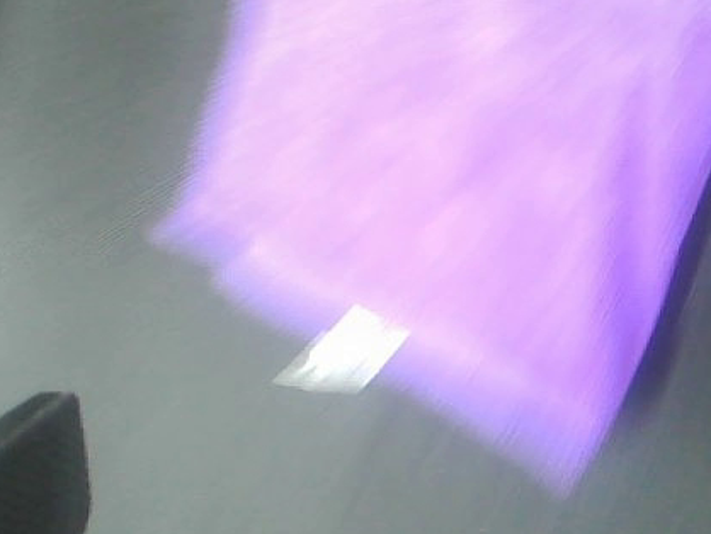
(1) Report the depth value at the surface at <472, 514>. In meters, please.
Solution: about 0.246 m
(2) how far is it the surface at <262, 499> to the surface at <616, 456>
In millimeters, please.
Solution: about 128 mm
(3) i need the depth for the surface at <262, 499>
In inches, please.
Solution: about 11.7 in
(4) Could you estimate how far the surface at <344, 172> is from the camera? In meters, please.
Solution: about 0.265 m
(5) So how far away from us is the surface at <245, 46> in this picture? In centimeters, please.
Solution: about 28.2 cm
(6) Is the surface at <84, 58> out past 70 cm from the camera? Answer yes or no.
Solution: no
